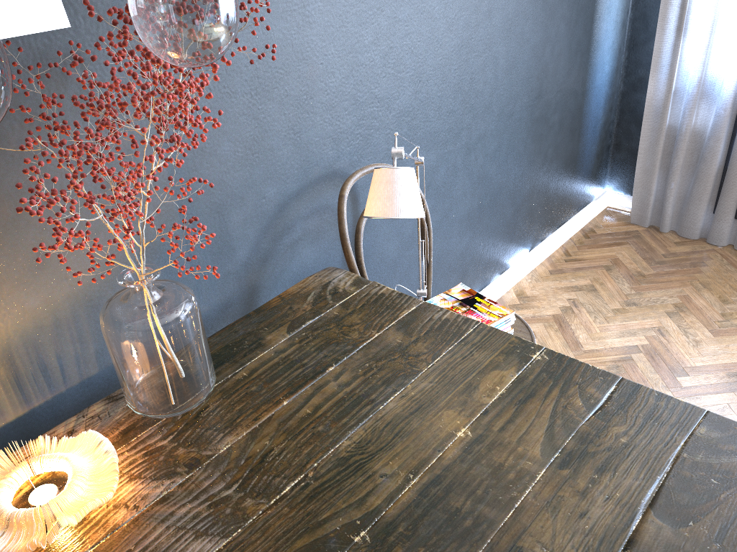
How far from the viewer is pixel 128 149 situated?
1330 millimetres

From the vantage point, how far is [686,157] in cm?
307

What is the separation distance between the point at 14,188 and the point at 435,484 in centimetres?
93

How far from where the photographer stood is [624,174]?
3.46 meters

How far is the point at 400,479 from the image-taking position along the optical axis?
42.6 inches

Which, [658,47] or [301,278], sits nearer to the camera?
[301,278]

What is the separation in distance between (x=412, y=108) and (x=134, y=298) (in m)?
1.19

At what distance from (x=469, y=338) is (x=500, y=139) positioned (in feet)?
4.37

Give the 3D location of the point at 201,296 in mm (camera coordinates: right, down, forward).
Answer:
(-418, 26, 1599)

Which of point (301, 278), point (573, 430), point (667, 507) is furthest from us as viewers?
point (301, 278)

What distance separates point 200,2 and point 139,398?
810 mm

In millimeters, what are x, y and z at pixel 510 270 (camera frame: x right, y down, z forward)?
(645, -71, 2897)

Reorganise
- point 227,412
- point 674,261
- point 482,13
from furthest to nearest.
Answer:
1. point 674,261
2. point 482,13
3. point 227,412

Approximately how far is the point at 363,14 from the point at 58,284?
1.05 meters

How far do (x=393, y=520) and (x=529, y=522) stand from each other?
0.70ft

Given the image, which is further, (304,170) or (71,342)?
(304,170)

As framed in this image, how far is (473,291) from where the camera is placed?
6.36 ft

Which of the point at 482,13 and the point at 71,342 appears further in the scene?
the point at 482,13

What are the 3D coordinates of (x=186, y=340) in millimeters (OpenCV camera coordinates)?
(-336, 100, 1176)

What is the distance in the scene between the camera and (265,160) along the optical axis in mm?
1625

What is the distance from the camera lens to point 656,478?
3.45 feet

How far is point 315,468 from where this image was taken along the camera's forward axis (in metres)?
1.12

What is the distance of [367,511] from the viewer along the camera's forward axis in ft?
3.38
